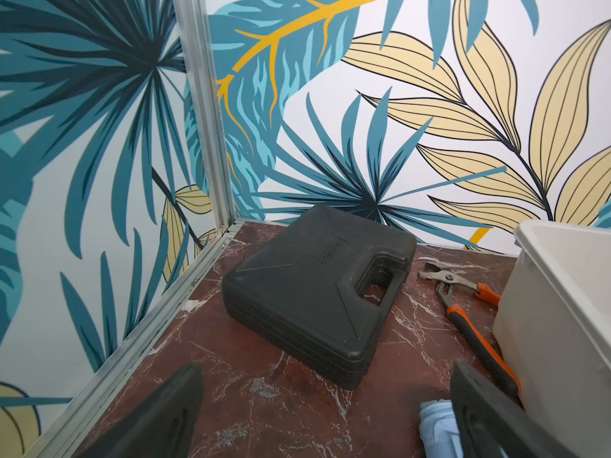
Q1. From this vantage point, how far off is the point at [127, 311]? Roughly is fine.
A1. Roughly 38 centimetres.

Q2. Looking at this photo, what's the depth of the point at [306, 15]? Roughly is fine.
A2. Roughly 38 centimetres.

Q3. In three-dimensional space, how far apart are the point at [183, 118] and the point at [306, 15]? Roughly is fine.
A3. Roughly 25 centimetres.

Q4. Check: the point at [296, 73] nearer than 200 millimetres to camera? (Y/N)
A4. N.

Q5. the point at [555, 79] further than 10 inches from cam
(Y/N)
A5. Y.

